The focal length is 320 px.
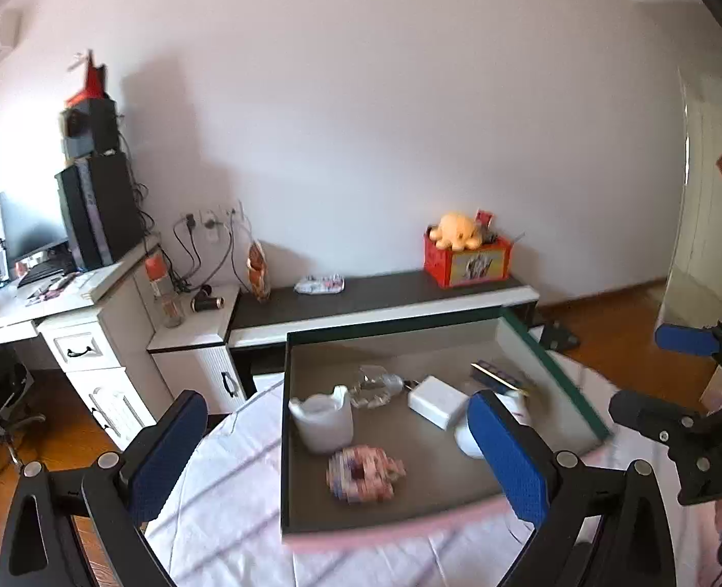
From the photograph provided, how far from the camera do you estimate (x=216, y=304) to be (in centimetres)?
105.6

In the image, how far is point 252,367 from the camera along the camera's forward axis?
1.007m

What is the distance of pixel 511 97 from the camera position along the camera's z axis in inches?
43.55

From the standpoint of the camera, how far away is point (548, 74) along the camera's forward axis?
1.069 meters

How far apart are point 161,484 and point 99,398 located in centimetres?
110.8

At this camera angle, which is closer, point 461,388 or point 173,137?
point 461,388

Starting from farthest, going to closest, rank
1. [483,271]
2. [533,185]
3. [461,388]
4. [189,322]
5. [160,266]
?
[533,185] → [483,271] → [189,322] → [160,266] → [461,388]

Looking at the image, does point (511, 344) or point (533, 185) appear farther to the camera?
point (533, 185)

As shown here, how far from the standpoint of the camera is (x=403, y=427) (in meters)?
0.291

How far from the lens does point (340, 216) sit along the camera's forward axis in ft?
3.987

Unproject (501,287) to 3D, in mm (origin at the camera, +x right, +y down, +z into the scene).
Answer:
(572, -26, 1193)

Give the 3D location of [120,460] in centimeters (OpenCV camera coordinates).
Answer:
(-6.2, 4.4, 5.6)

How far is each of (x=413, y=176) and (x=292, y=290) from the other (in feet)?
2.216

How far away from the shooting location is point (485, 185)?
127.4cm

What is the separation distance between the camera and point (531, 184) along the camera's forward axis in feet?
4.298

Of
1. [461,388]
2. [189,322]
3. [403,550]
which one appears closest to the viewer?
[403,550]

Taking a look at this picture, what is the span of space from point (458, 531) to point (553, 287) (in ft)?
5.896

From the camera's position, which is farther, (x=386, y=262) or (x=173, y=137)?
(x=386, y=262)

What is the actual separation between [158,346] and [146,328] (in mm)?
84

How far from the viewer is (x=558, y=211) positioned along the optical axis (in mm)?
1403

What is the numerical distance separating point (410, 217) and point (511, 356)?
0.990m

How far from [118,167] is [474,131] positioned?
1.398m

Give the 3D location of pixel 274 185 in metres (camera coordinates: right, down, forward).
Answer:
(-0.319, -0.408, 1.109)
